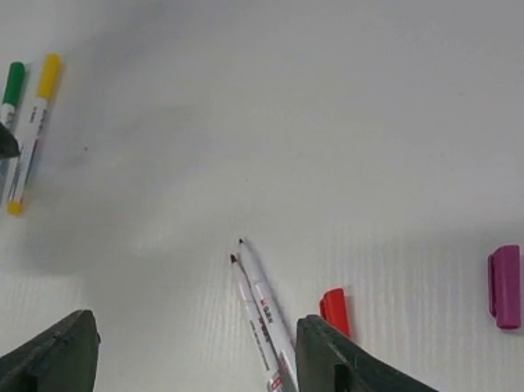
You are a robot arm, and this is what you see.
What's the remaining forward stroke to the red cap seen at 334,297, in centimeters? 9.1 cm
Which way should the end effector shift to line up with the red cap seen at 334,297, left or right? right
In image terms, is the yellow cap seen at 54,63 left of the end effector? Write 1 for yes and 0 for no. 1
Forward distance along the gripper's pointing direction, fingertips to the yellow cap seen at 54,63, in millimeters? 325 mm
